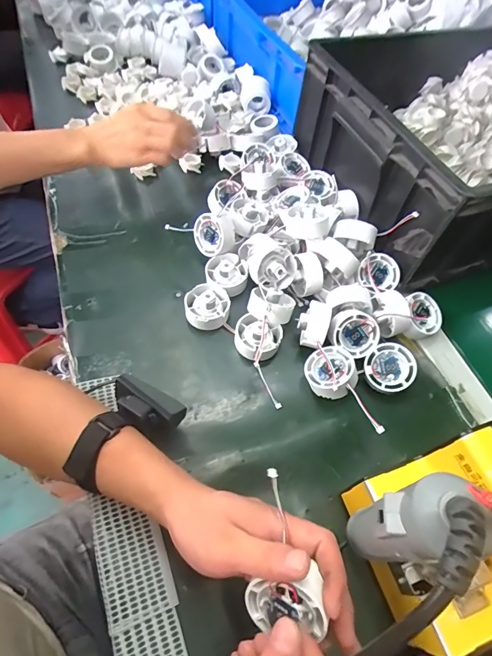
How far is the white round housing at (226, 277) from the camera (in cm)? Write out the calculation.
Endpoints: (229, 252), (229, 297)
Real span ≈ 5.8 cm
Span in pixels = 297 - 252 = 45 px
Focal length ≈ 380 px
Distance = focal length * real span / span in pixels = 380 * 5.8 / 45 = 49.0 cm
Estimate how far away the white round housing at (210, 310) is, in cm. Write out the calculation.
Endpoints: (207, 283), (207, 330)
Real span ≈ 5.9 cm
Span in pixels = 330 - 283 = 47 px
Distance = focal length * real span / span in pixels = 380 * 5.9 / 47 = 47.7 cm
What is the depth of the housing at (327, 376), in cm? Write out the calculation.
Endpoints: (304, 373), (357, 373)
Real span ≈ 6.0 cm
Span in pixels = 357 - 304 = 53 px
Distance = focal length * real span / span in pixels = 380 * 6.0 / 53 = 43.0 cm
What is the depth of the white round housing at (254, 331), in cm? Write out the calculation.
Endpoints: (234, 329), (279, 347)
Real span ≈ 5.6 cm
Span in pixels = sqrt((279 - 234)^2 + (347 - 329)^2) = 48 px
Distance = focal length * real span / span in pixels = 380 * 5.6 / 48 = 44.3 cm
